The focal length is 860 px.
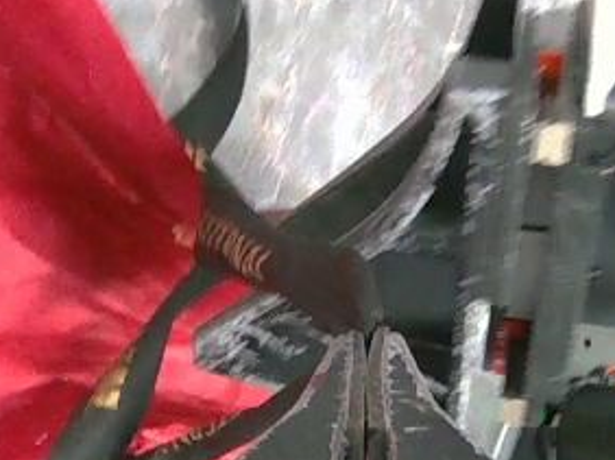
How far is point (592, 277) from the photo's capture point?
0.646ft

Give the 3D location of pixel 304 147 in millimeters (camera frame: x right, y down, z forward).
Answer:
(-1, -37, 388)

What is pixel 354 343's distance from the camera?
0.136 metres

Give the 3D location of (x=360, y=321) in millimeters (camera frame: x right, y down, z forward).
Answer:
(12, 20, 189)

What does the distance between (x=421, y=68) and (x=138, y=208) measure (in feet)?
0.603

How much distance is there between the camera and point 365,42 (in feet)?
1.352

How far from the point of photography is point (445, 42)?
440mm

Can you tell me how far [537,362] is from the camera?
0.649 ft

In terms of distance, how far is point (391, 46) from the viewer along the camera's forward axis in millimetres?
420

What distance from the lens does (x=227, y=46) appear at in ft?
1.223

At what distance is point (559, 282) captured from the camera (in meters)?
0.185

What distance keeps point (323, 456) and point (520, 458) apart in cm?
37.0

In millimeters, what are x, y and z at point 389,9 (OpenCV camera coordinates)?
(41, -109, 421)

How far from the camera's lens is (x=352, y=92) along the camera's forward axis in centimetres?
40.5

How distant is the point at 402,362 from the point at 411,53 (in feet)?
1.065

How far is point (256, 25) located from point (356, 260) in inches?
8.49

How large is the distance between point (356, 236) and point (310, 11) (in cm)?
22.4

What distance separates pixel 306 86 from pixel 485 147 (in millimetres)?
232
